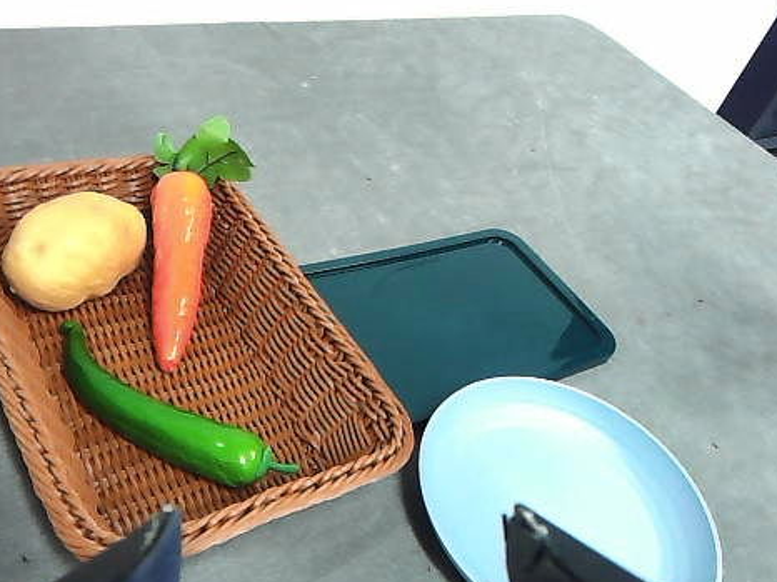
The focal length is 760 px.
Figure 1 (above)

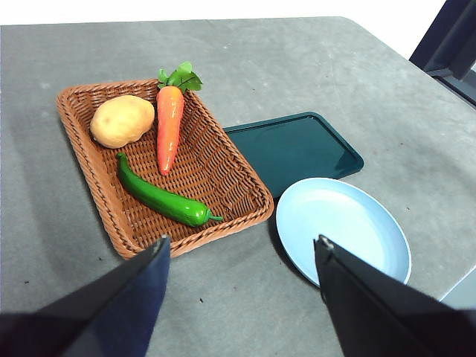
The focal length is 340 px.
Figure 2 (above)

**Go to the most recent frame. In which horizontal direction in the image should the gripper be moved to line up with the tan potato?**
left

